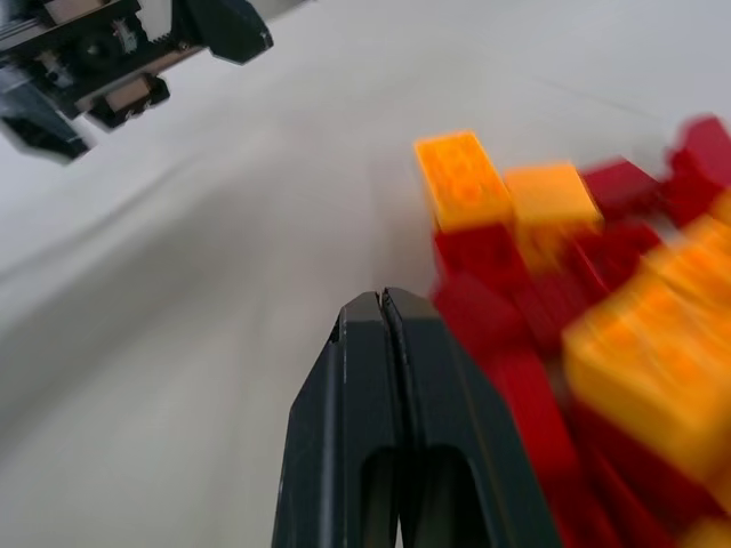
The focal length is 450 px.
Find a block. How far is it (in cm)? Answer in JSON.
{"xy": [468, 194], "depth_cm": 18.7}
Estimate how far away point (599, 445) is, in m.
0.13
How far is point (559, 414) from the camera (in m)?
0.13
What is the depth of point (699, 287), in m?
0.13
